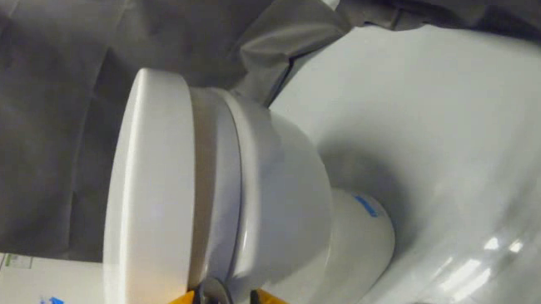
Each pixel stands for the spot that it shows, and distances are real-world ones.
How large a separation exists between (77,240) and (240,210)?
1140 mm

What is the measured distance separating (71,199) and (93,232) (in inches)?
8.49

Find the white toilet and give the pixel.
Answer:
[284,201]

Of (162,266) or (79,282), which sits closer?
(162,266)

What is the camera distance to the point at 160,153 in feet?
0.391

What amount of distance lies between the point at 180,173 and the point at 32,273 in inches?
22.57

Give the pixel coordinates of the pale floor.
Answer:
(476, 159)

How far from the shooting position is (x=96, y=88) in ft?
2.225

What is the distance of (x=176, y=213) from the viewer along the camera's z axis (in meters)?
0.112

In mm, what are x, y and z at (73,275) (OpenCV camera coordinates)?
(-420, 297, 402)

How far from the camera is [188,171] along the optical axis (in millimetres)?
121

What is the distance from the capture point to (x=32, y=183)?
2.143ft

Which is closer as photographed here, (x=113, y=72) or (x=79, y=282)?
(x=79, y=282)

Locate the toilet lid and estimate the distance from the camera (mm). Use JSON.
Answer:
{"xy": [147, 193], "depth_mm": 110}

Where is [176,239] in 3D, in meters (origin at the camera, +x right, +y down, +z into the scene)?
(-0.042, 0.045, 0.110)

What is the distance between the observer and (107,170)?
2.746 ft

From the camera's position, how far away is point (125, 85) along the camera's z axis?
721mm

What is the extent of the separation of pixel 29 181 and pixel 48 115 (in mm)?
294

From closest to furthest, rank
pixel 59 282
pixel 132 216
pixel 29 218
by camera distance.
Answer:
pixel 132 216 → pixel 59 282 → pixel 29 218

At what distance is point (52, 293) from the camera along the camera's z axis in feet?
1.060
